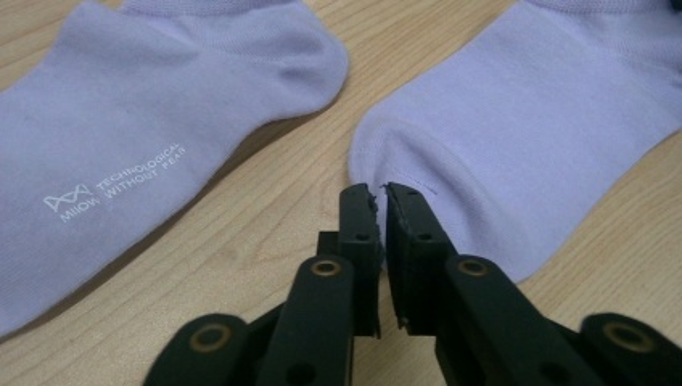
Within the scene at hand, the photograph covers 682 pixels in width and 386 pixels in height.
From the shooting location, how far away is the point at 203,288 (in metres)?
0.11

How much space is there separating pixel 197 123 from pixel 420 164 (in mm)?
81

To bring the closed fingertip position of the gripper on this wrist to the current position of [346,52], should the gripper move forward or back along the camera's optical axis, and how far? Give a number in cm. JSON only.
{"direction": "forward", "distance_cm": 3.1}

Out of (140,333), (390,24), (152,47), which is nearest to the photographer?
(140,333)

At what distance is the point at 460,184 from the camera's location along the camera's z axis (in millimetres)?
114

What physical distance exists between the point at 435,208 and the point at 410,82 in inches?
2.20

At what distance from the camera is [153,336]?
0.351ft

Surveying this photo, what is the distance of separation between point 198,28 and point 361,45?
0.218 ft

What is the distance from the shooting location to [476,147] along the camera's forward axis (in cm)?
12.5

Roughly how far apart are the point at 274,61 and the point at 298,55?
0.01 m

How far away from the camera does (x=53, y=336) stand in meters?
0.10

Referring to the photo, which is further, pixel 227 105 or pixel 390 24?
pixel 390 24

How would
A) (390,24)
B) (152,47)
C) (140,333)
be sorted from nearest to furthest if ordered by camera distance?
(140,333) → (152,47) → (390,24)

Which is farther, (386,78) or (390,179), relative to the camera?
(386,78)

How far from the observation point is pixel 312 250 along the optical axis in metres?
0.12

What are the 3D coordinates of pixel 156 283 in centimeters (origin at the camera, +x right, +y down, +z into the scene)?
(-6.0, 2.9, 11.2)

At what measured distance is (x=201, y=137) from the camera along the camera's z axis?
124mm

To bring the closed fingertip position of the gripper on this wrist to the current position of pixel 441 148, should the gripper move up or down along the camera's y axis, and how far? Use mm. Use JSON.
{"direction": "up", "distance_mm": 23}

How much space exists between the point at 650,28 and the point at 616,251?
0.338 ft

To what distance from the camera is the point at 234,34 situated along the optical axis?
13.8 centimetres

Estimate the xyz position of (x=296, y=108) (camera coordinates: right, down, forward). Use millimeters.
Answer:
(-17, -32, 131)

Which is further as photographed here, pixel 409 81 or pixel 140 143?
pixel 409 81

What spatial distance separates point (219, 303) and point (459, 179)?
8.7cm

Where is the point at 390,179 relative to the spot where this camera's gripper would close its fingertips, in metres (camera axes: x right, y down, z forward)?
(0.007, -0.012, 0.003)

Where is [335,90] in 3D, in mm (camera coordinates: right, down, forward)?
(-2, -41, 138)

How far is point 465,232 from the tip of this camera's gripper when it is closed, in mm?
31

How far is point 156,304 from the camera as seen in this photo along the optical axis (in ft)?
0.36
